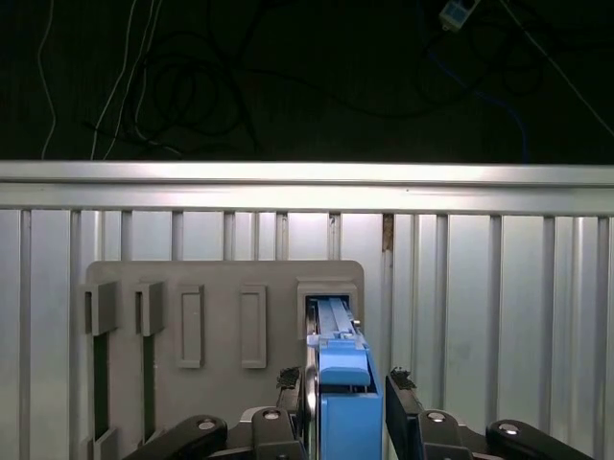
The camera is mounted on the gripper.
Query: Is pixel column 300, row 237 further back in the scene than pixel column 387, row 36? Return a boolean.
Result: False
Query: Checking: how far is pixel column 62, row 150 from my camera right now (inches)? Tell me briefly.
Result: Pixel column 62, row 150 is at a depth of 45.3 inches.
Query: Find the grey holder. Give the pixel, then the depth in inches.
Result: column 222, row 288, 10.9 inches
